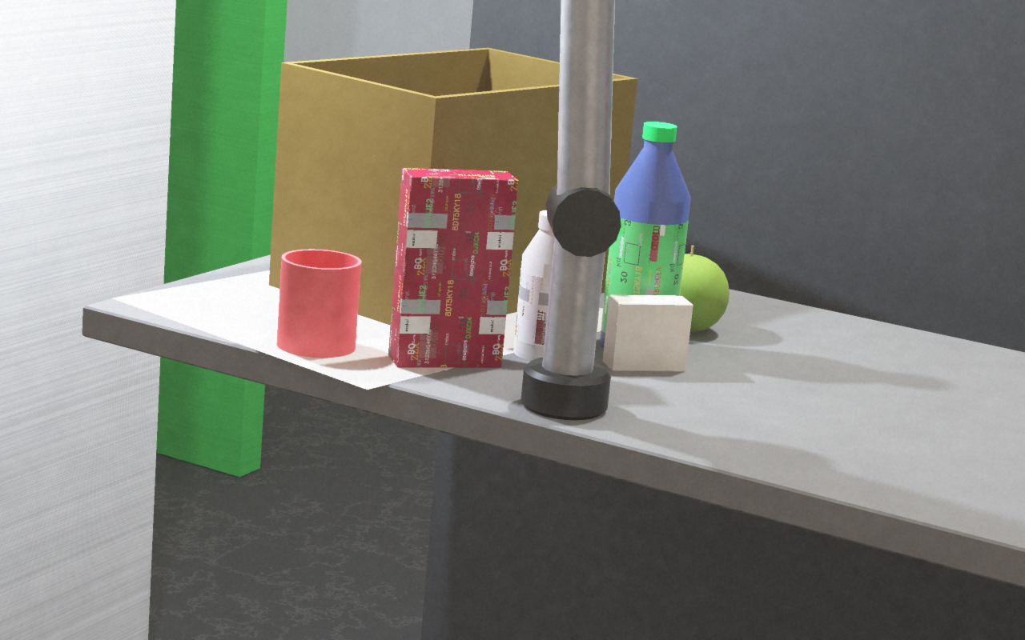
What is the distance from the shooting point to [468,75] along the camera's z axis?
2.136m

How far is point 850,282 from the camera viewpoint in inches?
87.93

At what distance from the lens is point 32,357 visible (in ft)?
7.701

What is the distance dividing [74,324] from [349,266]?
73.7 centimetres

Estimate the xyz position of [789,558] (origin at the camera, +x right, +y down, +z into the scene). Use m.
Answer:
(0.318, 0.274, 2.334)

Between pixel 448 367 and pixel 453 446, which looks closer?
pixel 448 367

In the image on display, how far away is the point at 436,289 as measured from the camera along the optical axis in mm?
1756

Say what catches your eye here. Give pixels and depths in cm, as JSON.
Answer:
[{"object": "mug", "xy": [318, 303], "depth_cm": 176.1}]

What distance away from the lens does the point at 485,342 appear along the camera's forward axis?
1.782 metres

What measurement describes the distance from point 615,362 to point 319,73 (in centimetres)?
39.4

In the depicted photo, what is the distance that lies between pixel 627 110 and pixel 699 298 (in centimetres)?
23.2

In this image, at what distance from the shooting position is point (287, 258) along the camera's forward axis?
1796 millimetres

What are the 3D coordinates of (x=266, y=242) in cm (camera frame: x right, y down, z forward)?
(-40.7, -12.8, 336.1)

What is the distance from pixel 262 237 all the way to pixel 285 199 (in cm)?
140.0

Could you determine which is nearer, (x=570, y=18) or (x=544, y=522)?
(x=570, y=18)

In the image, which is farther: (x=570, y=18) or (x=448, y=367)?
(x=448, y=367)

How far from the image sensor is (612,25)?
63.20 inches

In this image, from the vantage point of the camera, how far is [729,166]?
89.64 inches
